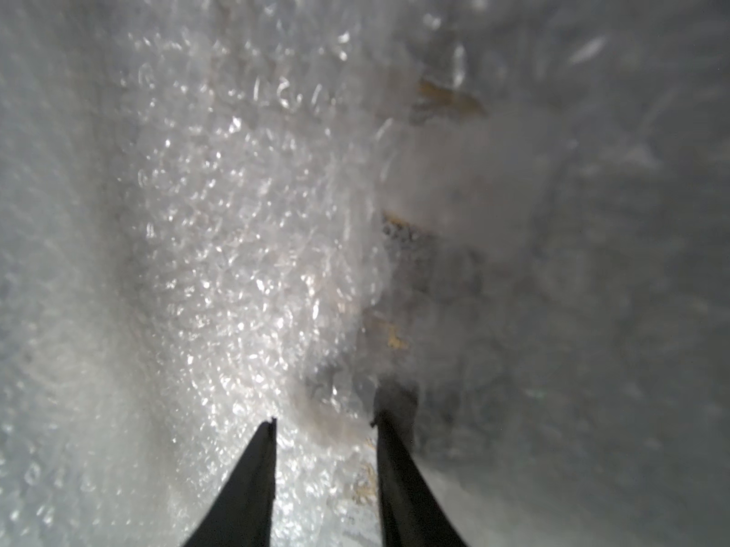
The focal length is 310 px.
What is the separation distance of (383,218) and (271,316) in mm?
47

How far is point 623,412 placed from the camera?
7.0 centimetres

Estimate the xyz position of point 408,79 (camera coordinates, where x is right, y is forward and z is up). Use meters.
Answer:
(0.008, 0.062, 0.036)

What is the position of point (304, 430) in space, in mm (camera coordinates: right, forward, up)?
(-22, 107, -51)

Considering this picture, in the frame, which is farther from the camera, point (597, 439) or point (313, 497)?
point (313, 497)

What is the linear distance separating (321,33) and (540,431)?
0.097 metres

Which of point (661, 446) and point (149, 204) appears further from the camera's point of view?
point (149, 204)

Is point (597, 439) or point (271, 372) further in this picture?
point (271, 372)

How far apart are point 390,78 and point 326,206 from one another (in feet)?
0.095

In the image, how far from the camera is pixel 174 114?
8.0cm

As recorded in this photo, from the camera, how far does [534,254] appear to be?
0.065 m

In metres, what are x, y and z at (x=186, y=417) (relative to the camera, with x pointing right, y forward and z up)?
(-0.080, 0.130, -0.060)

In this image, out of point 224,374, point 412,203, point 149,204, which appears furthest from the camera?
point 224,374

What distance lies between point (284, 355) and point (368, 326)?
33 mm

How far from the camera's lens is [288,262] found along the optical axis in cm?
8.5

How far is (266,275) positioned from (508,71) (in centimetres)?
7.2

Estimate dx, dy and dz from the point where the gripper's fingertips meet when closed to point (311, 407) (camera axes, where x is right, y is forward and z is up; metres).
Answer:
(-0.008, 0.007, 0.007)

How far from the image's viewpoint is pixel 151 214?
0.093m

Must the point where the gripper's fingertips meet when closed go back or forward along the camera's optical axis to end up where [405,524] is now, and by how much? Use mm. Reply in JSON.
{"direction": "back", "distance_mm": 30}

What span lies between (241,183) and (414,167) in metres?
0.047

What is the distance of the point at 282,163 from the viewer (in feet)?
0.249

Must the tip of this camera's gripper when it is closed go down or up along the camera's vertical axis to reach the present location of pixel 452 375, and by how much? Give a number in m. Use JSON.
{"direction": "up", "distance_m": 0.025}

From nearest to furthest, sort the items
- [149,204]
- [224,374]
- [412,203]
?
[412,203] → [149,204] → [224,374]

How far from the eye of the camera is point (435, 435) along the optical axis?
0.088 m

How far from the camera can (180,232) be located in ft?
0.307

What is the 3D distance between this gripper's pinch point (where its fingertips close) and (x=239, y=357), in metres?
0.042

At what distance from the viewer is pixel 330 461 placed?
0.107 meters
